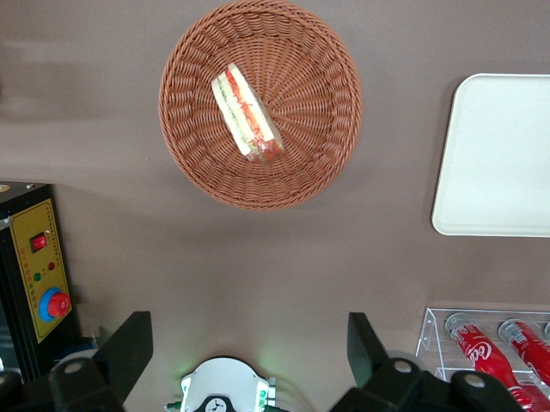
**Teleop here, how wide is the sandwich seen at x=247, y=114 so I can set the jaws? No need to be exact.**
about 5 cm

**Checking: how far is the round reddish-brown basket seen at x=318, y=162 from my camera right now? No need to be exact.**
about 53 cm

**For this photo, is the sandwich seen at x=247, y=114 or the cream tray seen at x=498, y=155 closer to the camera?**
the sandwich

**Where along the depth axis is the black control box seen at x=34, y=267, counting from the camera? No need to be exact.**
about 54 cm

